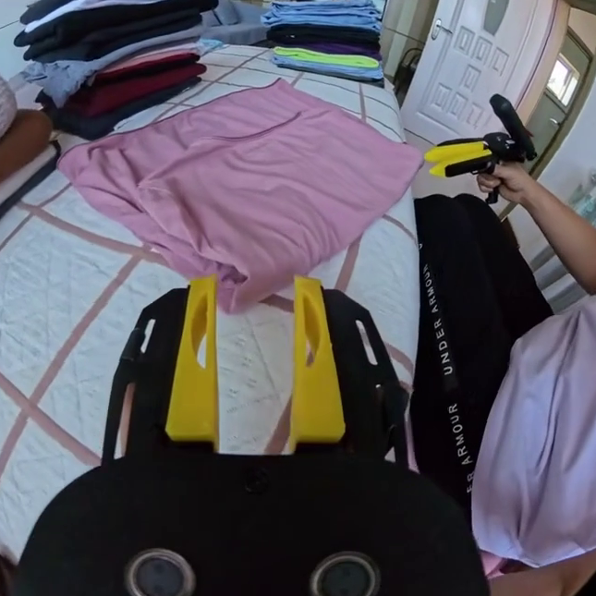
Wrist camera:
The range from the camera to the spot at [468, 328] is 368 mm.
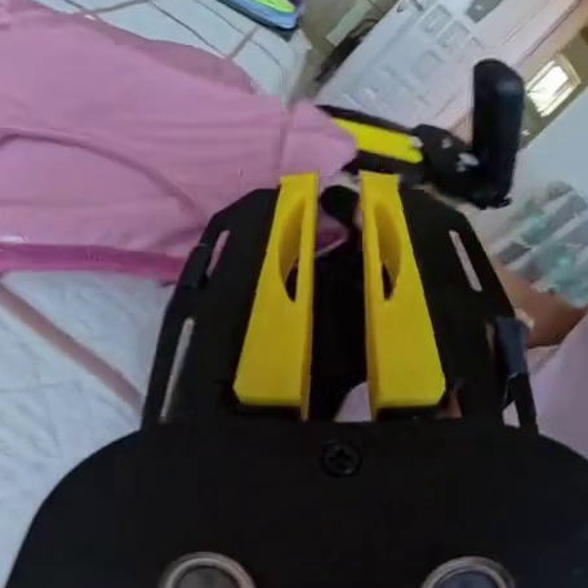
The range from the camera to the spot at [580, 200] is 1022 mm.
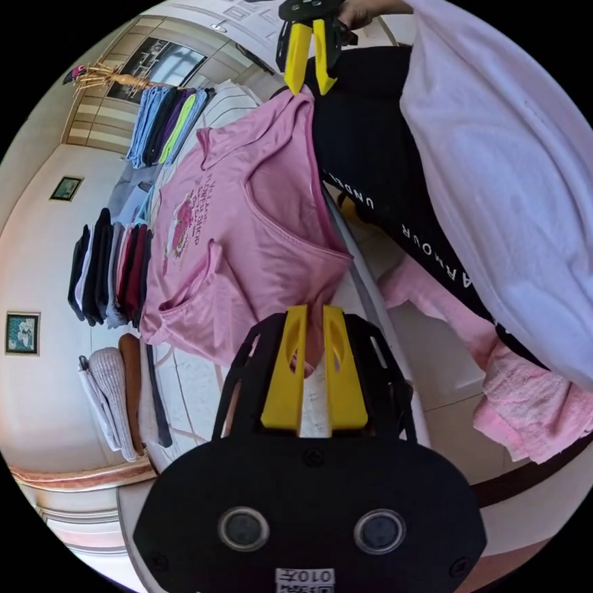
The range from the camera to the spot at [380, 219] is 210 mm.
